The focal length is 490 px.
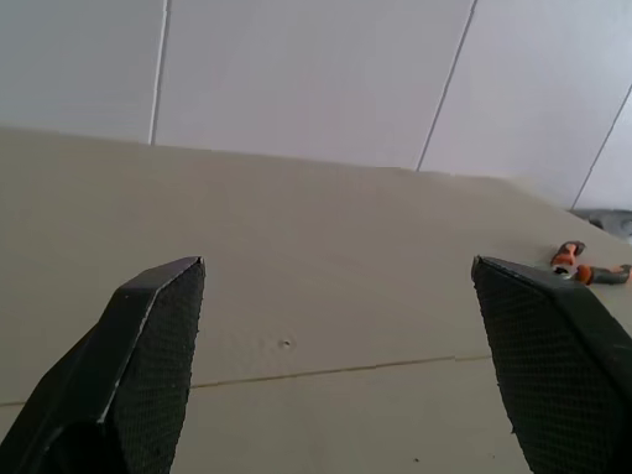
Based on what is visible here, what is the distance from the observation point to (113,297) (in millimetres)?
74

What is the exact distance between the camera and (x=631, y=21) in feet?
2.473

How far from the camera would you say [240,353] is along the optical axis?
0.263 meters

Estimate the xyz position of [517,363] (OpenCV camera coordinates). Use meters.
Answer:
(0.035, 0.022, 0.087)

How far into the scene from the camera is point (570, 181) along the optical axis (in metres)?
0.860

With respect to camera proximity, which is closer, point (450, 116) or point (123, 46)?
point (123, 46)

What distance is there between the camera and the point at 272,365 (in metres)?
0.261

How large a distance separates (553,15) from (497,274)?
2.414ft

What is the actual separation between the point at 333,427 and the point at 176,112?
0.414m

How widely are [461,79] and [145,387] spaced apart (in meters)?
0.689

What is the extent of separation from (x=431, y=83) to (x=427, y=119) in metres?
0.049

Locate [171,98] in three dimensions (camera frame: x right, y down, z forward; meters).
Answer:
(-0.160, -0.153, 0.526)

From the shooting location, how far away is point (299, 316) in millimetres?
309

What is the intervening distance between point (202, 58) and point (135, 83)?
7.6cm

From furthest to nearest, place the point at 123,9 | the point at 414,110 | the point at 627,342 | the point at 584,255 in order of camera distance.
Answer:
the point at 414,110 > the point at 584,255 > the point at 123,9 > the point at 627,342

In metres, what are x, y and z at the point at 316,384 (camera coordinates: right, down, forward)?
(0.000, 0.077, 0.257)

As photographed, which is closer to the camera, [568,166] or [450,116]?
[450,116]

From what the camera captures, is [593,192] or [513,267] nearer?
[513,267]

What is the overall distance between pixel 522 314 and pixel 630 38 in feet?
2.902

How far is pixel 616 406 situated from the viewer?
62 millimetres

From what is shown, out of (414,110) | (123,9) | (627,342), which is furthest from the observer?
(414,110)

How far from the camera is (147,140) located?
1.761 feet

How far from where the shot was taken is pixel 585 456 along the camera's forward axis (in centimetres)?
6.8
